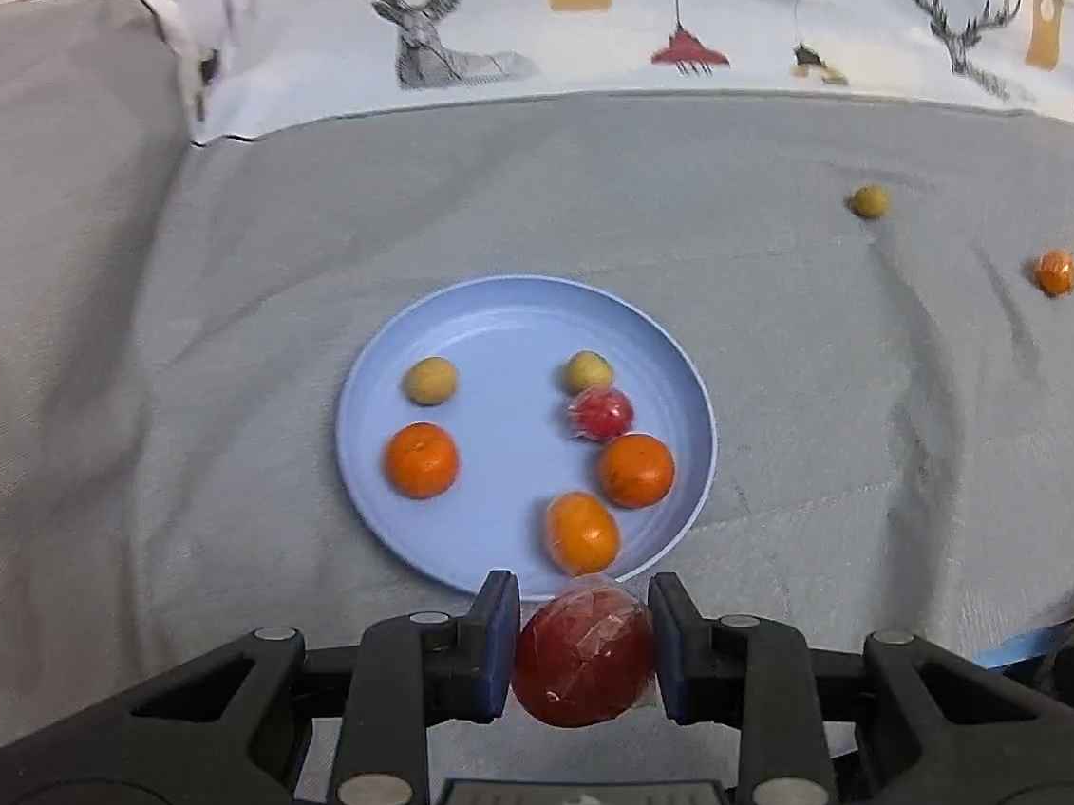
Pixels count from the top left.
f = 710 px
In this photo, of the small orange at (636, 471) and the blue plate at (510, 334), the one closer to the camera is the small orange.
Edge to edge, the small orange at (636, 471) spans 39 mm.
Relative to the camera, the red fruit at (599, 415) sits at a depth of 370 mm.
